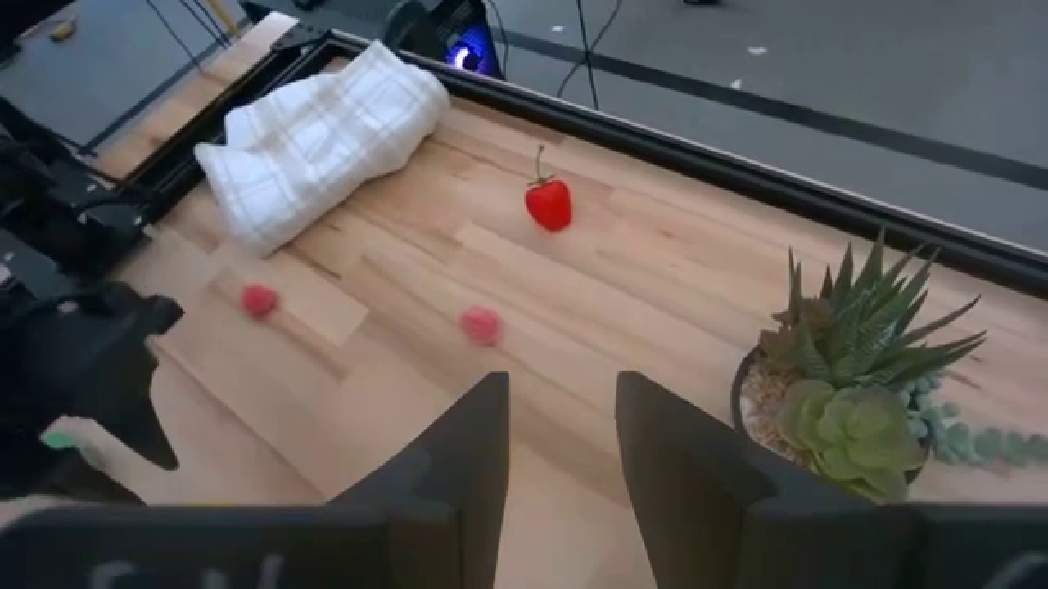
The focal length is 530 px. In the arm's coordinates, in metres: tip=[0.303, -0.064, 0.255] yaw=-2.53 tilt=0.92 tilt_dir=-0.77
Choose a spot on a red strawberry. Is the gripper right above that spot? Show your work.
Red strawberry: pixel (547, 198)
Spot straight below the gripper: (637, 536)
Error right in the image ≈ -0.047 m
Error up in the image ≈ 0.261 m
Image right, in the arm's axes = (cos(yaw), sin(yaw)) = (cos(-2.53), sin(-2.53)) = (-0.819, -0.574)
Image up, in the arm's axes = (-sin(yaw), cos(yaw)) = (0.574, -0.819)
Move = error right · image right + error up · image up = -0.047 · (-0.819, -0.574) + 0.261 · (0.574, -0.819) = (0.188, -0.187) m
Target = tip + move = (0.303, -0.064) + (0.188, -0.187) = (0.491, -0.251) m
Length of the move = √(0.188² + (-0.187)²) = 0.265 m
Lined up (within 0.02 m)? 0.265 ≥ 0.02, so no
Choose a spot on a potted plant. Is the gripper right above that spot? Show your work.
Potted plant: pixel (839, 378)
Spot straight below the gripper: (637, 536)
Error right in the image ≈ 0.119 m
Error up in the image ≈ 0.068 m
Image right, in the arm's axes = (cos(yaw), sin(yaw)) = (cos(-2.53), sin(-2.53)) = (-0.819, -0.574)
Image up, in the arm's axes = (-sin(yaw), cos(yaw)) = (0.574, -0.819)
Move = error right · image right + error up · image up = 0.119 · (-0.819, -0.574) + 0.068 · (0.574, -0.819) = (-0.058, -0.124) m
Target = tip + move = (0.303, -0.064) + (-0.058, -0.124) = (0.245, -0.188) m
Length of the move = √((-0.058)² + (-0.124)²) = 0.137 m
Lined up (within 0.02 m)? 0.137 ≥ 0.02, so no
